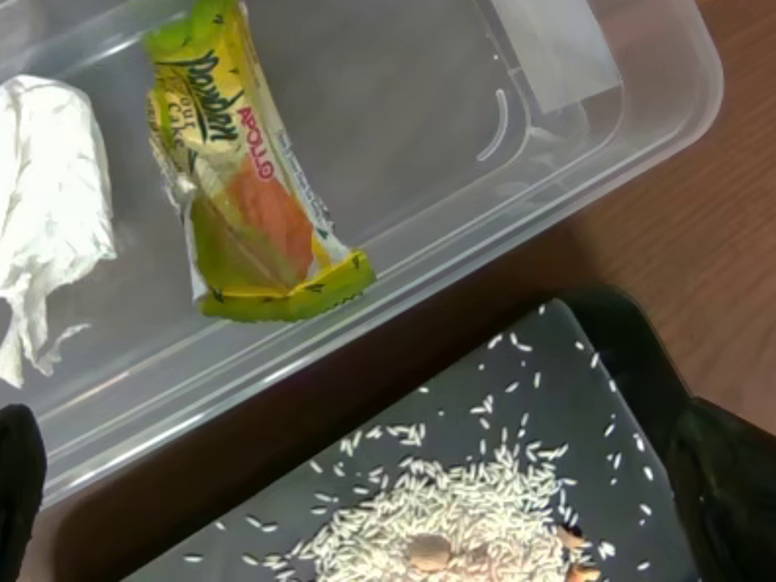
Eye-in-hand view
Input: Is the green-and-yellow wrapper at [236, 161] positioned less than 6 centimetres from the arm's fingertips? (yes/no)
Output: no
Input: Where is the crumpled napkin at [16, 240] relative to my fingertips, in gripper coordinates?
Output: left by 11.1 centimetres, then down by 2.2 centimetres, then forward by 12.0 centimetres
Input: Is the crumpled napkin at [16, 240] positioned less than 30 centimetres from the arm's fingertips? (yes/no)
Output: yes
